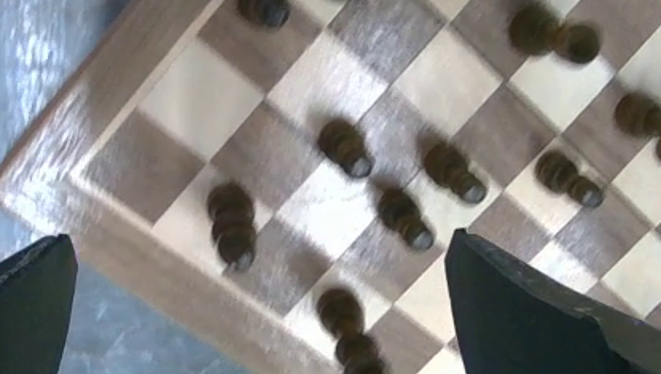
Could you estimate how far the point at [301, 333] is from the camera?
around 26.4 centimeters

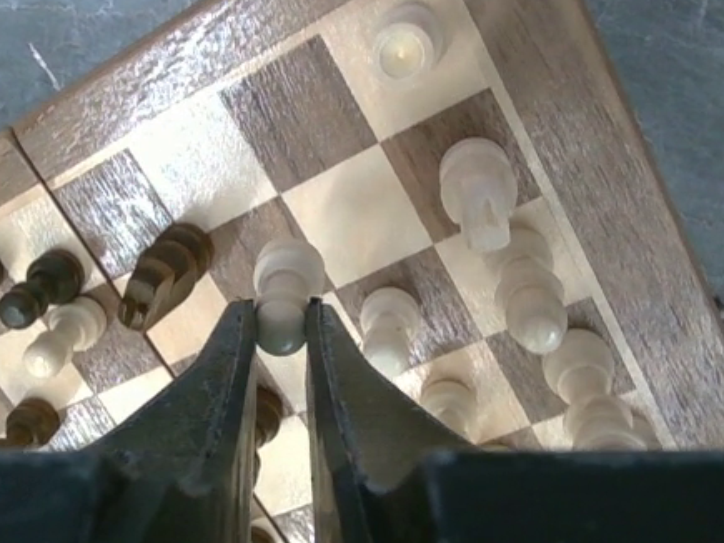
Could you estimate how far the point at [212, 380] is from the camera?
around 9.9 centimeters

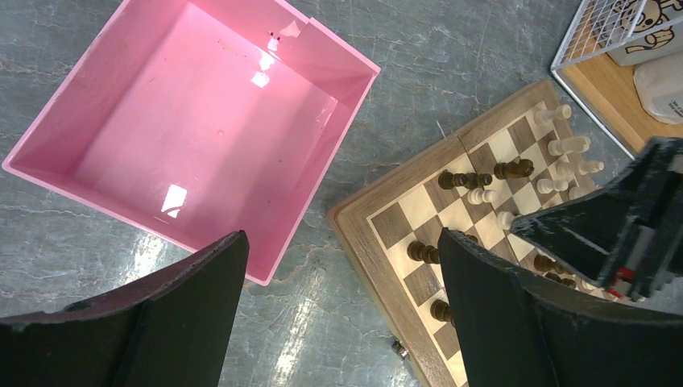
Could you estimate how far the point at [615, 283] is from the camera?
around 21.5 centimeters

